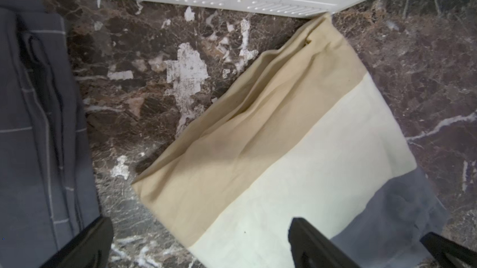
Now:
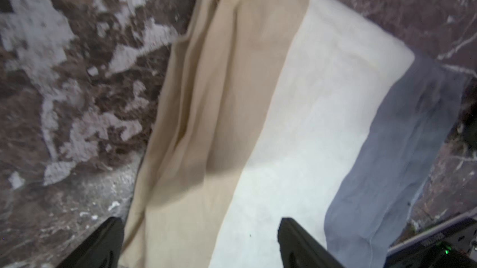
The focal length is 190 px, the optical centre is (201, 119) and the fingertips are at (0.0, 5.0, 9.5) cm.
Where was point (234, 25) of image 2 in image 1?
[310, 64]
